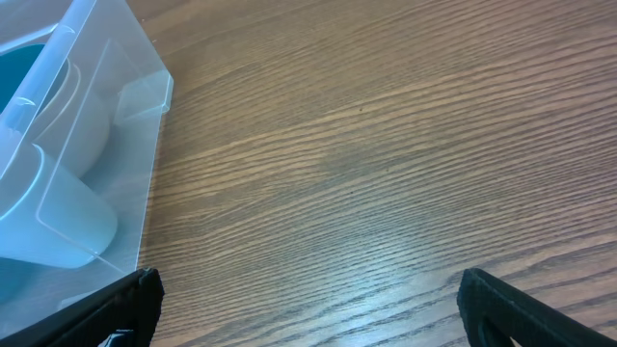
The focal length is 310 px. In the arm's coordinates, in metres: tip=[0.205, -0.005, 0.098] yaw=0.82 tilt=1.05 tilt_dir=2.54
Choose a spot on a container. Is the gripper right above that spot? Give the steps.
Container: pixel (89, 100)
Where the gripper would land: (353, 335)
Gap right in the picture ≈ -0.179 m
Gap up in the picture ≈ 0.155 m
Picture right, in the arm's axes = (cos(yaw), sin(yaw)) = (cos(0.82), sin(0.82)) = (0.682, 0.731)
Picture up, in the arm's axes = (-sin(yaw), cos(yaw)) = (-0.731, 0.682)
Move = gap right · picture right + gap up · picture up = -0.179 · (0.682, 0.731) + 0.155 · (-0.731, 0.682) = (-0.235, -0.025) m
Goal = tip + move = (0.205, -0.005) + (-0.235, -0.025) = (-0.030, -0.030) m
Distance to move = √((-0.235)² + (-0.025)²) = 0.236 m
Lined up (within 0.02 m)? 0.236 ≥ 0.02, so no
